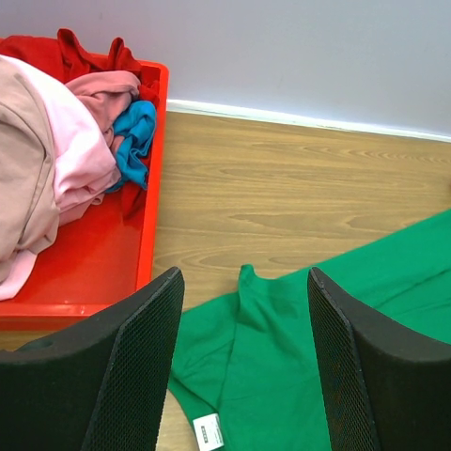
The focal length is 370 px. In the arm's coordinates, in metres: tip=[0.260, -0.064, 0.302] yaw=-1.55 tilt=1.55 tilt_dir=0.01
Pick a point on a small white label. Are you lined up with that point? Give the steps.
Small white label: pixel (207, 427)
Where the gripper would land if it went straight down: (188, 421)
Offset right in the picture ~ 0.019 m
Offset up in the picture ~ -0.005 m
Picture right, in the arm's axes = (cos(yaw), sin(yaw)) = (cos(-1.55), sin(-1.55)) = (0.021, -1.000)
Picture up, in the arm's axes = (-sin(yaw), cos(yaw)) = (1.000, 0.021)
Move = offset right * picture right + offset up * picture up = 0.019 * (0.021, -1.000) + (-0.005) * (1.000, 0.021) = (-0.005, -0.019) m
Target = tip + move = (0.260, -0.064) + (-0.005, -0.019) = (0.255, -0.083) m
Distance to move = sqrt((-0.005)**2 + (-0.019)**2) = 0.01965 m
Lined up (within 0.02 m)? 0.01965 < 0.02, so yes
